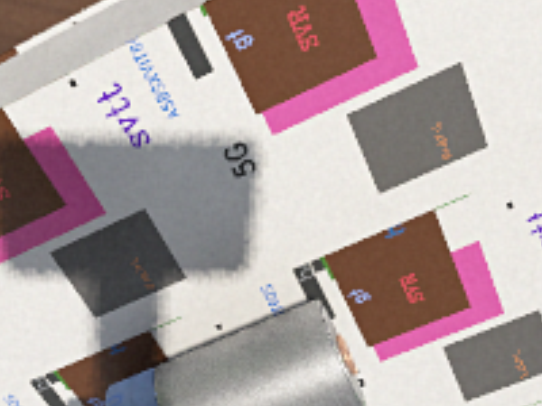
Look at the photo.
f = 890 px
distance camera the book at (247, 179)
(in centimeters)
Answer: It's roughly 17.7cm from the lens.
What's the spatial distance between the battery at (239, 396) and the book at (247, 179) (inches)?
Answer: My estimate is 1.7in.
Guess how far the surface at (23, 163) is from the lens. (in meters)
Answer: Looks like 0.167m.
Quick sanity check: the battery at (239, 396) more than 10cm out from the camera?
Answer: yes
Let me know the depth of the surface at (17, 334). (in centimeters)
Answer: Somewhere near 18.7cm.
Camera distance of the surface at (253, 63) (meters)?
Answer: Depth: 0.165m.
